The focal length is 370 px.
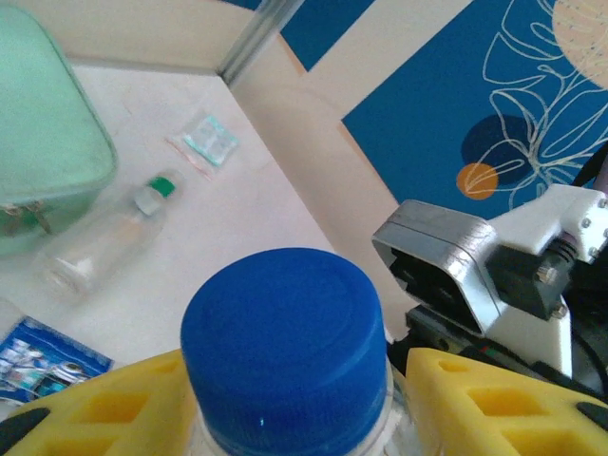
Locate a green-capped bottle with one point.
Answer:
(100, 242)

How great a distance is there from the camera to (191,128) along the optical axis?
593 millimetres

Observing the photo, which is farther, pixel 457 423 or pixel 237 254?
pixel 237 254

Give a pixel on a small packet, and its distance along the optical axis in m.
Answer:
[210, 142], 0.607 m

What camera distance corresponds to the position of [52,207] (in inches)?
12.69

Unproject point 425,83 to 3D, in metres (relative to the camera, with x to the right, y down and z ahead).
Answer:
(0.196, -0.235, 0.605)

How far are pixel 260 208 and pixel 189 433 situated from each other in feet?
1.796

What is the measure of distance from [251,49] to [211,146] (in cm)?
25.5

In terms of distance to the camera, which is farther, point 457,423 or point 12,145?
point 12,145

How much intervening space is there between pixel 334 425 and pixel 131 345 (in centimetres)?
37.2

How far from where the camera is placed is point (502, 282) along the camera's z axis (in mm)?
125

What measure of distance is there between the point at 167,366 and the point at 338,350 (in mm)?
41

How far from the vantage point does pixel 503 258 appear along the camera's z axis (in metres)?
0.121

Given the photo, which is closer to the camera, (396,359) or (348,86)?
(396,359)

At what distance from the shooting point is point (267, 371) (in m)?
0.059

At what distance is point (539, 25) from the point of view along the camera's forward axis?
0.510 m

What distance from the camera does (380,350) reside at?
0.068 m

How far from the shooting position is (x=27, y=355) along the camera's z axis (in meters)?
0.268

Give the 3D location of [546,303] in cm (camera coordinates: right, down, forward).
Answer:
(8.3, 2.6, 12.7)
